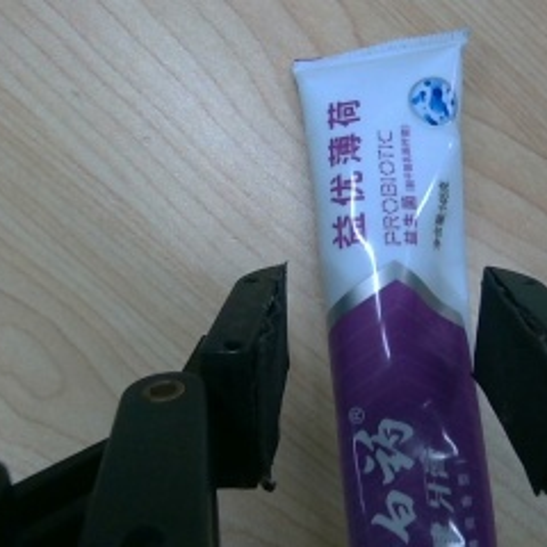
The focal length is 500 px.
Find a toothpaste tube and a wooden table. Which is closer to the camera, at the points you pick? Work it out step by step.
Toothpaste tube: pixel (388, 308), depth ~ 9.6 cm
Wooden table: pixel (30, 172), depth ~ 13.2 cm
Compare the depths: 9.6 < 13.2
Answer: toothpaste tube
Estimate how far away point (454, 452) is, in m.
0.089
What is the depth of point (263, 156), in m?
0.135
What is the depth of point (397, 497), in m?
0.087
